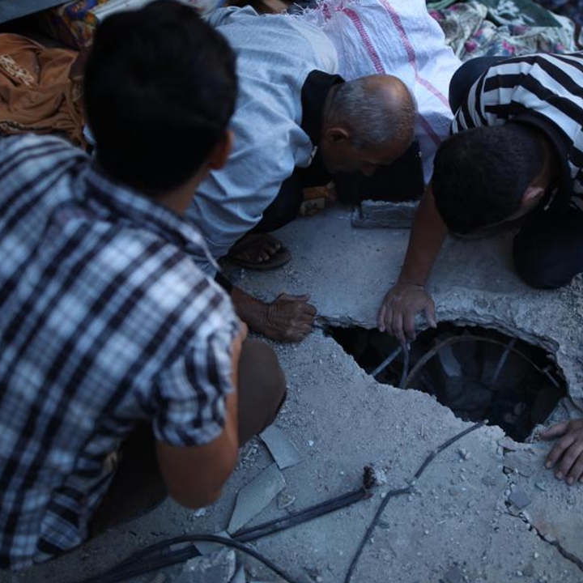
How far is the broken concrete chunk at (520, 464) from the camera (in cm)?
209.0
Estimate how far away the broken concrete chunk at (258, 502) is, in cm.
197.4
